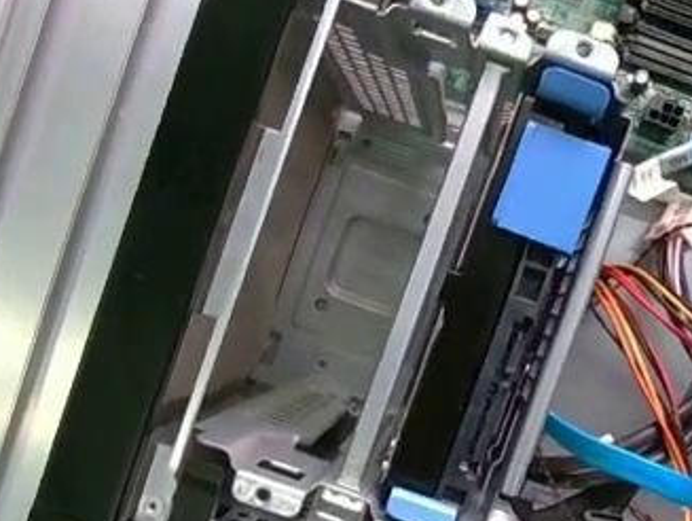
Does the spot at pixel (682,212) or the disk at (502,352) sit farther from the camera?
spot at pixel (682,212)
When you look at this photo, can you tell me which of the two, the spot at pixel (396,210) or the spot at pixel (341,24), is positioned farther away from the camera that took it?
spot at pixel (396,210)
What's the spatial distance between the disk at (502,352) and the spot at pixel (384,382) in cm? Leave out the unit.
3.0
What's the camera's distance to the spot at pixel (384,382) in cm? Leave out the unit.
20.3
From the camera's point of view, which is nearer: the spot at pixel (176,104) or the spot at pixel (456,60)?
spot at pixel (176,104)
